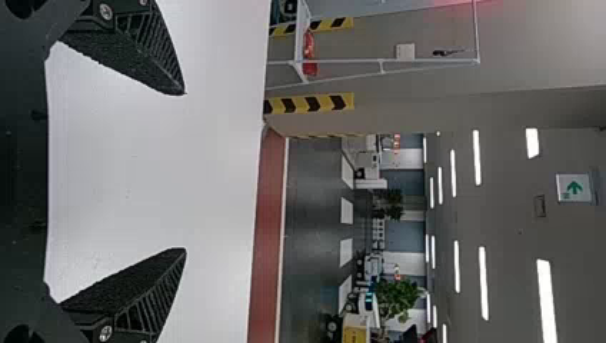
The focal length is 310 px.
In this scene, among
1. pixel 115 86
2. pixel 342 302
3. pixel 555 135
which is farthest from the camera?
pixel 342 302

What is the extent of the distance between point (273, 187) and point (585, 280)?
2895 millimetres

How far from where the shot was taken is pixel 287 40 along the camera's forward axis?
8.003 ft

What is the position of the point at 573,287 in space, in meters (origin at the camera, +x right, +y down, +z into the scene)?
(2.494, 1.104, 2.885)

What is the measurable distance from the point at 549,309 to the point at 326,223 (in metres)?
3.111

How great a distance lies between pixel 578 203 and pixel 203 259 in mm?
3535

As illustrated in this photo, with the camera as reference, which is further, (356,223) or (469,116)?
(356,223)

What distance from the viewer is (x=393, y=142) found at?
38.875 feet

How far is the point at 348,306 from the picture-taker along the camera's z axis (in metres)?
7.080

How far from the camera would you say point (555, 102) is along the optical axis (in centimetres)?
204.9

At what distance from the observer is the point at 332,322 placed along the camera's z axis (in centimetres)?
523.3

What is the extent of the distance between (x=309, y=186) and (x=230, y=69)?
12.138 ft

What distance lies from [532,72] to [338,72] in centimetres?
123.7

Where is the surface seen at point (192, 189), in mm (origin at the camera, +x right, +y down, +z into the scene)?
(-158, 26, 425)

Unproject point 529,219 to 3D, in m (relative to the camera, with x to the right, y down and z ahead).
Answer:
(2.736, 0.607, 3.791)

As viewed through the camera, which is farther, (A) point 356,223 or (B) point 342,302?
(A) point 356,223

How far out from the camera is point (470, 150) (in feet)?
21.970

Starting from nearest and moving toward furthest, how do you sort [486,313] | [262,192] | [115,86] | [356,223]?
[115,86] < [262,192] < [486,313] < [356,223]

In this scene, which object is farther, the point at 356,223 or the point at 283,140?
the point at 356,223

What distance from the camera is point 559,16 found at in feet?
6.395

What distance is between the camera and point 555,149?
3184mm

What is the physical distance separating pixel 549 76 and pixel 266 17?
201.0 centimetres

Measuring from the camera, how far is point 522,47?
196.7 cm
